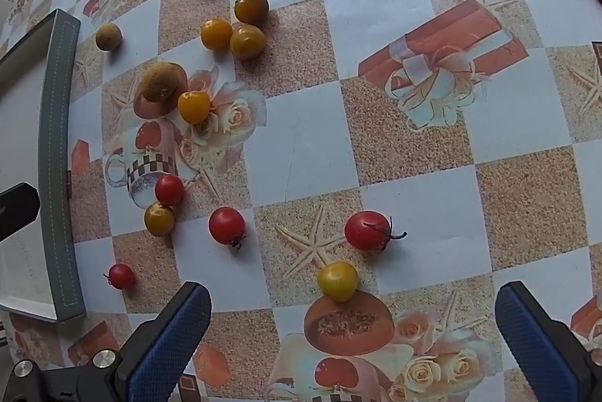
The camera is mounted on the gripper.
Q: If a robot mixed up left and right and fetched what it thought was the left one of the red tomato at (226, 224) and the yellow tomato at (337, 279) in this image, which would it bring, the red tomato at (226, 224) or the yellow tomato at (337, 279)? Answer in JSON.
A: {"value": "the yellow tomato"}
Q: Horizontally in the camera view, the space between the yellow tomato at (337, 279) and the red tomato at (226, 224) lies on which side of the red tomato at (226, 224), left or right? Answer in JSON.
A: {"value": "right"}
